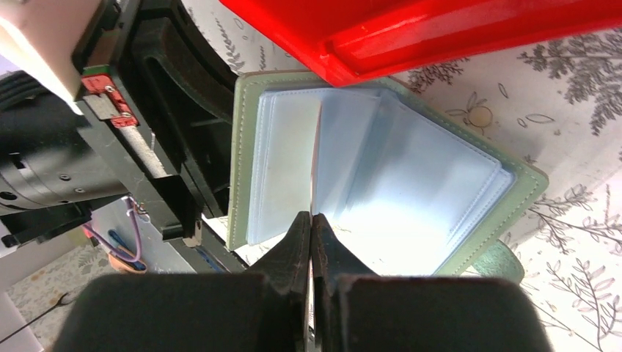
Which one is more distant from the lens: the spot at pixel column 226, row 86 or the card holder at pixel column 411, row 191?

card holder at pixel column 411, row 191

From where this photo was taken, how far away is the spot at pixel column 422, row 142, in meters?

0.165

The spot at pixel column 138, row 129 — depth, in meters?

0.109

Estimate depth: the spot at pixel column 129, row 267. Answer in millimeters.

626

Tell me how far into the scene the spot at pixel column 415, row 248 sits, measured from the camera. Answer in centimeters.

19.2

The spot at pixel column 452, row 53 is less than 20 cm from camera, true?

Yep

